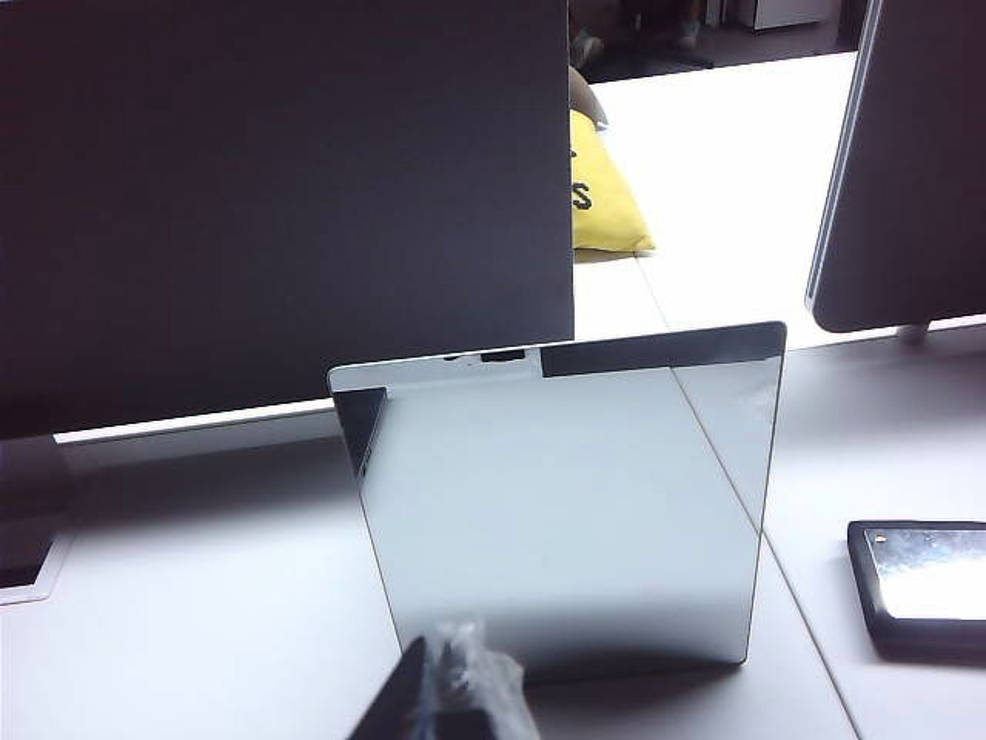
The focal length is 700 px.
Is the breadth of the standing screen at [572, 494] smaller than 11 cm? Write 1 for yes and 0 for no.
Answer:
0
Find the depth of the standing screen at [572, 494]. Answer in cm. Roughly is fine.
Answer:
34
